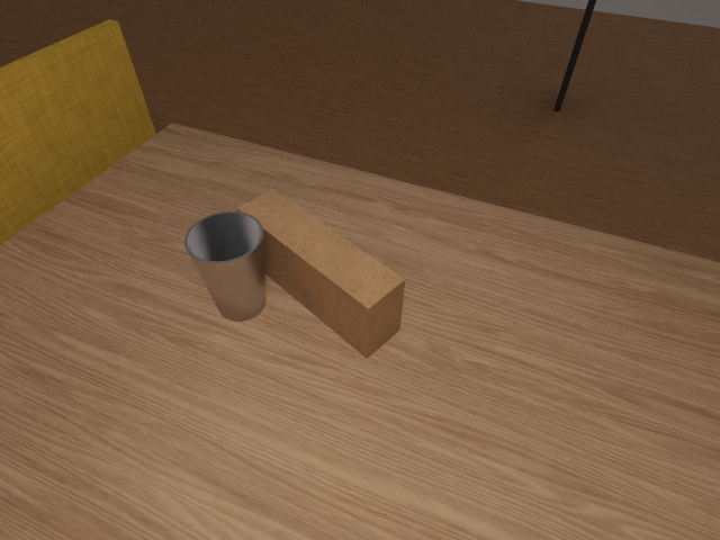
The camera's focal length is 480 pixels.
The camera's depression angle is 46°.
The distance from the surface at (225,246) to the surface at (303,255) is 4.2 in.
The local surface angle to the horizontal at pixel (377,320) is 90°.
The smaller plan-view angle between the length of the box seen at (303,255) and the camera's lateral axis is 45°.
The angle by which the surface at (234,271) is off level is 84°.
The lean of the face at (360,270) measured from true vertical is 90°.
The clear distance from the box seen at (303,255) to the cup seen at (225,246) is 0.4 in.
